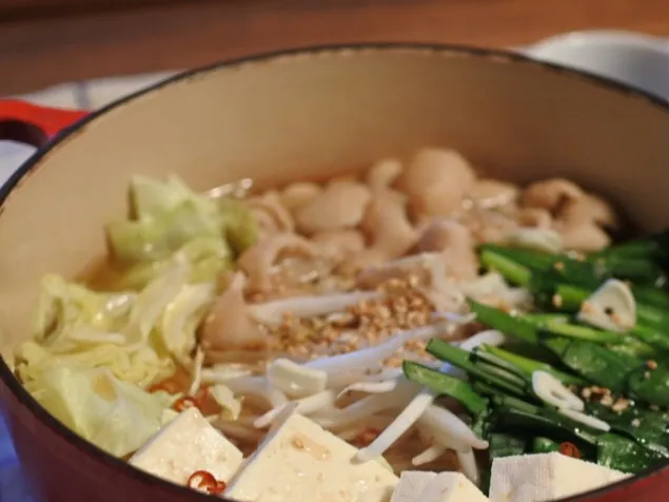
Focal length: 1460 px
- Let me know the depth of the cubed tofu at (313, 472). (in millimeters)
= 360
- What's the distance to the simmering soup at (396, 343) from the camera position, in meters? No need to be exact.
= 0.44
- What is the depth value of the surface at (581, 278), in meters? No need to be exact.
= 0.47
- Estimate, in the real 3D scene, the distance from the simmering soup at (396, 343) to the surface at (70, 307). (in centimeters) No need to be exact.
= 10
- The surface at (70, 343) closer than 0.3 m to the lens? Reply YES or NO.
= NO
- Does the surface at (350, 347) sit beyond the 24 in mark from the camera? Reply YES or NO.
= NO
